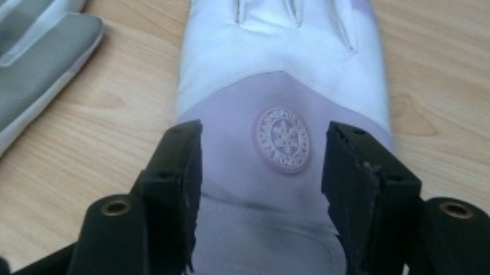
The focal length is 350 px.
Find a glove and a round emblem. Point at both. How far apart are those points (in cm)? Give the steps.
Glove: pixel (10, 39), depth ~ 19.8 cm
Round emblem: pixel (283, 140), depth ~ 12.8 cm
Offset across the image ~ 15.5 cm
Depth offset = 19.8 - 12.8 = 7.0 cm
Distance = sqrt(offset across the image**2 + depth offset**2) = sqrt(15.5**2 + 7.0**2) = 17.0 cm
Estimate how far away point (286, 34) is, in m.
0.17
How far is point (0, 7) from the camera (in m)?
0.21
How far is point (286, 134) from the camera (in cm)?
12.9
